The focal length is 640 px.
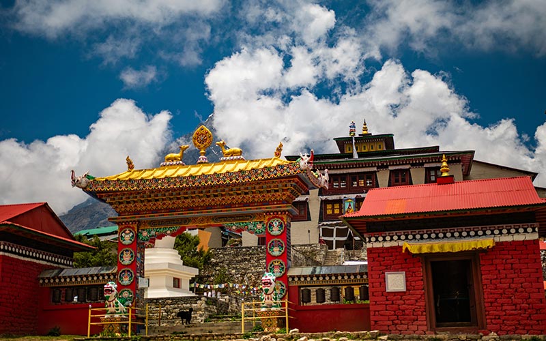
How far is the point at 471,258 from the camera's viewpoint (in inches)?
750

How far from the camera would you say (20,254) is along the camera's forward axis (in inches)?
901

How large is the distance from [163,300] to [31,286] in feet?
18.4

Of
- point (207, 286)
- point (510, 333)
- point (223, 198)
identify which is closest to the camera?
point (510, 333)

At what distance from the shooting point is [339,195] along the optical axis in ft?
173

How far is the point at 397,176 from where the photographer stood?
52000mm

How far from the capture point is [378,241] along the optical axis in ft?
64.4

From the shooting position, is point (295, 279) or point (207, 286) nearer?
point (295, 279)

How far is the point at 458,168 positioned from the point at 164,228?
34.3 metres

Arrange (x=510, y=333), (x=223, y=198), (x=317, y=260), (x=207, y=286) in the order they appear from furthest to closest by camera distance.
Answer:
(x=317, y=260) > (x=207, y=286) > (x=223, y=198) > (x=510, y=333)

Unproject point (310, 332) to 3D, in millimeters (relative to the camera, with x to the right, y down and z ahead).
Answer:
(1194, 5111, 20109)

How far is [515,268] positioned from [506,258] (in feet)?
1.16

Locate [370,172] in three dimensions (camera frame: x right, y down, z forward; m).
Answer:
(8.00, 0.20, 52.47)

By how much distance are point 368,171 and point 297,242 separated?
327 inches

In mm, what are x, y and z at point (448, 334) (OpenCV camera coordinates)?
(4965, 4637, 18016)

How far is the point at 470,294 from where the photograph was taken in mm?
19094

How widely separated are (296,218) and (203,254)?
13080mm

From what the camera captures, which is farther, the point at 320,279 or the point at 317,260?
the point at 317,260

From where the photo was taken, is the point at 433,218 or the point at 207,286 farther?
the point at 207,286

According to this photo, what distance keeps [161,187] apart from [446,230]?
943cm

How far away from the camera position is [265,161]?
22188 millimetres

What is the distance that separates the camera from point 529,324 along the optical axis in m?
17.8

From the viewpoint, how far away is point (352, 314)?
784 inches
